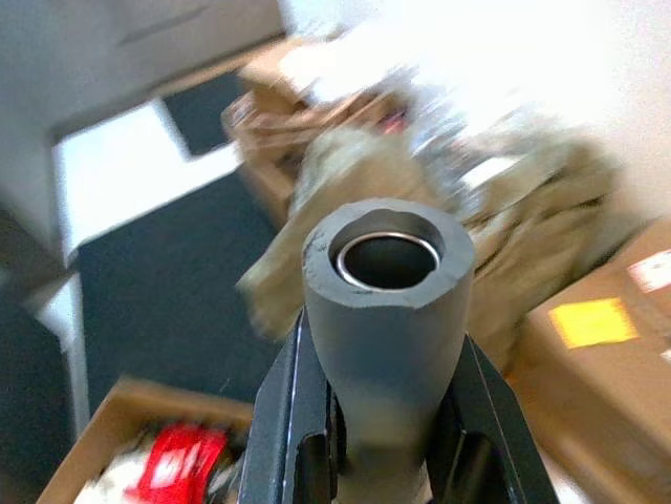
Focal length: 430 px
Which one's further back, the handle seen at (386, 275) or point (352, 161)? Answer in JSON.
Answer: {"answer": "point (352, 161)"}
Would you say point (639, 303) is behind point (283, 58), depth-wise, from the camera's view? Answer in JSON.
Answer: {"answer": false}
Report the depth value at point (307, 343). (in mm) Answer in JSON.
Answer: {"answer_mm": 78}
Give me the range from the camera to point (621, 371). (in mm) Answer in JSON.
Answer: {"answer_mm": 571}
Length of the straight line joining the handle seen at (386, 275) and point (254, 130), in mm? Answer in JSON.
Answer: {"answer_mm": 1050}
I'd like the distance from the camera to point (463, 205). (in mm) Answer in JSON.
Answer: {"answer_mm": 675}
